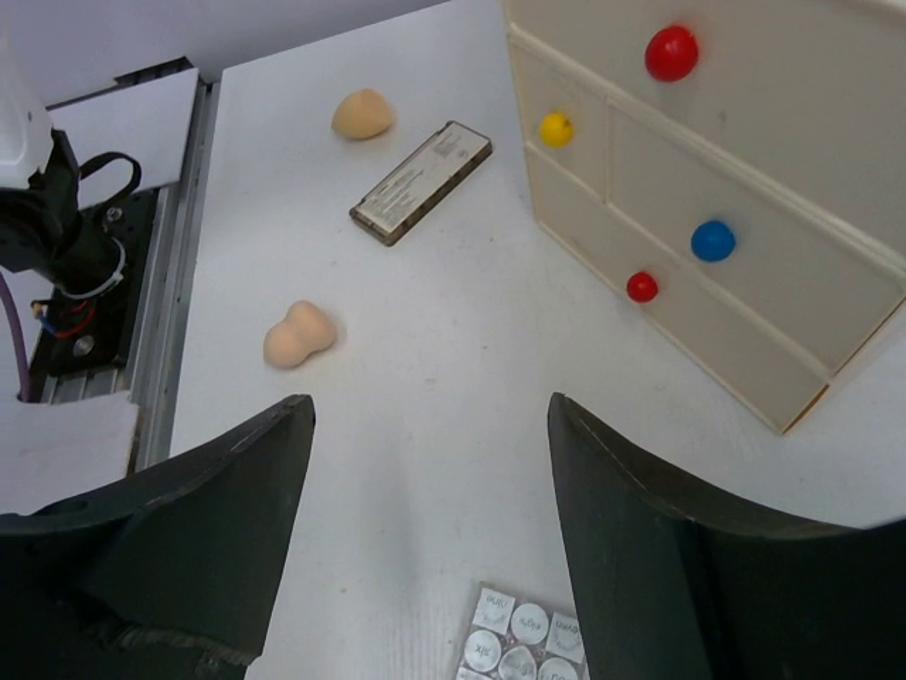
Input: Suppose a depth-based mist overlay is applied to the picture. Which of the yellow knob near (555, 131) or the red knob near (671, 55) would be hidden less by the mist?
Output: the red knob
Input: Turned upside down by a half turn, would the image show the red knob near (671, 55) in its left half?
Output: yes
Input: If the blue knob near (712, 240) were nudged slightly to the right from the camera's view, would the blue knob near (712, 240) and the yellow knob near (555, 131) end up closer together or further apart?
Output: further apart
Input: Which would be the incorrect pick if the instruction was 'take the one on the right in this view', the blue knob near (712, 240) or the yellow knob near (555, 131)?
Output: the yellow knob
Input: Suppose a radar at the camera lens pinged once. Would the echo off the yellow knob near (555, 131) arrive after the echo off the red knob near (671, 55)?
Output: yes
